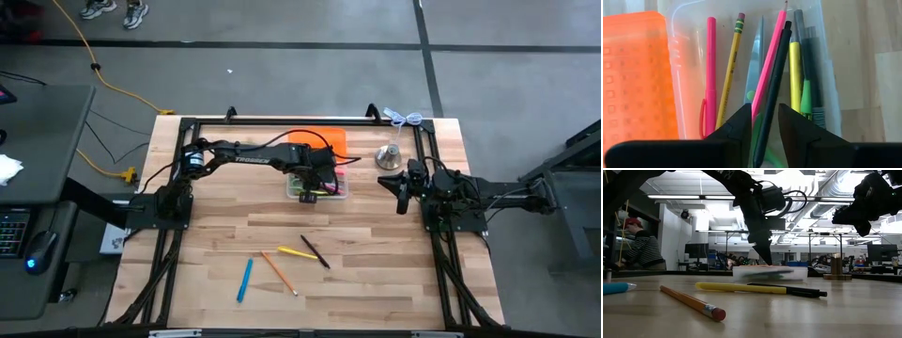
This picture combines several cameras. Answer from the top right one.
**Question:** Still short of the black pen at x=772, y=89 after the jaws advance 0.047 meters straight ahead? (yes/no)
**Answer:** No

